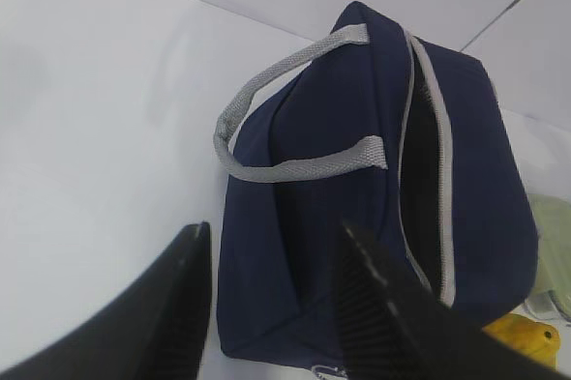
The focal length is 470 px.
Compared with the jaws, is the lunch bag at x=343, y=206 on the left or the right? Answer in JSON.
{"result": "right"}

If the end effector travels 63 millimeters straight along where it's pointed, does it stop short of the lunch bag? Answer in JSON.
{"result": true}

